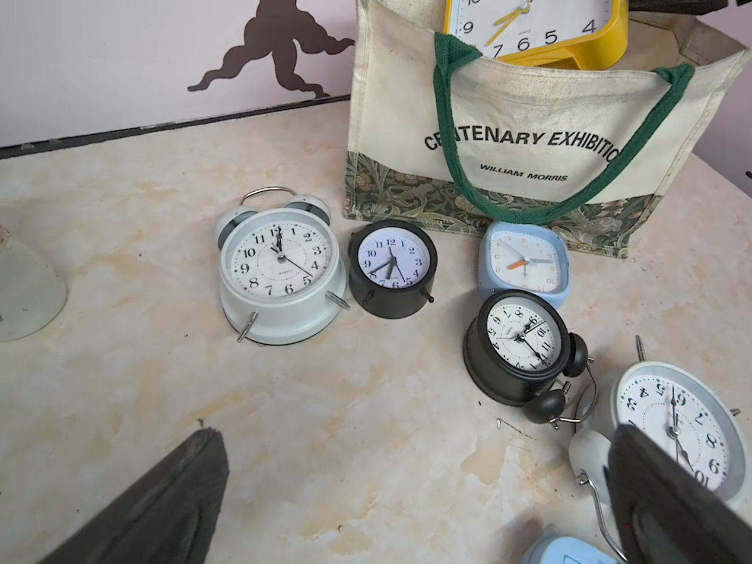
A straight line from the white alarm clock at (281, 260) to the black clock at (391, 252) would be 105mm long.
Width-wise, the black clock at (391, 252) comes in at 83mm.
